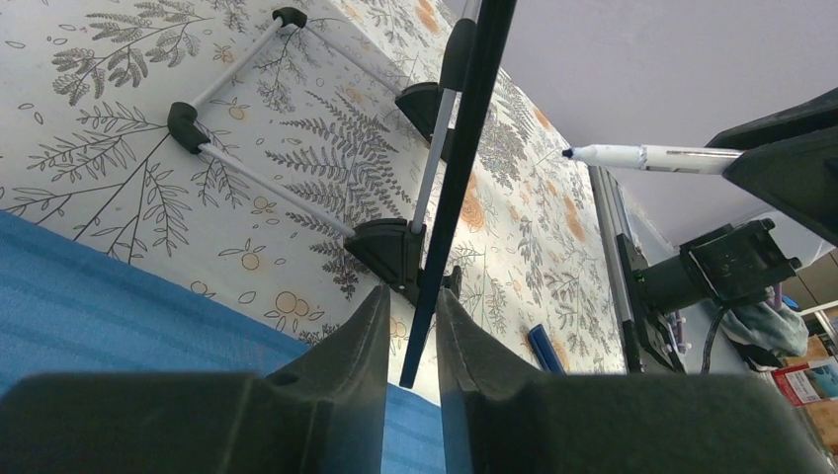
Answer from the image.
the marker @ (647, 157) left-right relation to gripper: right
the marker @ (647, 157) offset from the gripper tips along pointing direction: 6 centimetres
